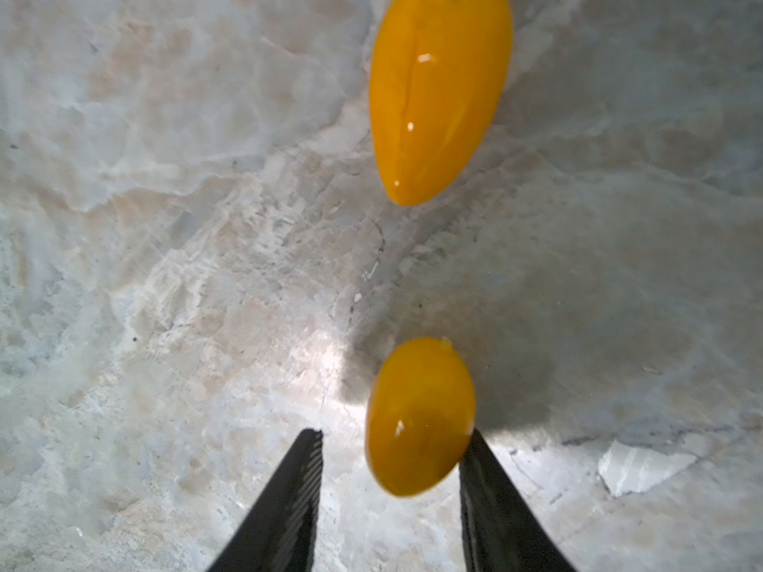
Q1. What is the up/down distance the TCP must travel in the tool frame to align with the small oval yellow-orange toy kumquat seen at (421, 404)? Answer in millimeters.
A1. Jog 23 mm up.

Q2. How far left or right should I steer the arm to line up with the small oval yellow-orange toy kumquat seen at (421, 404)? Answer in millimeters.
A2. Close to 8 mm right.

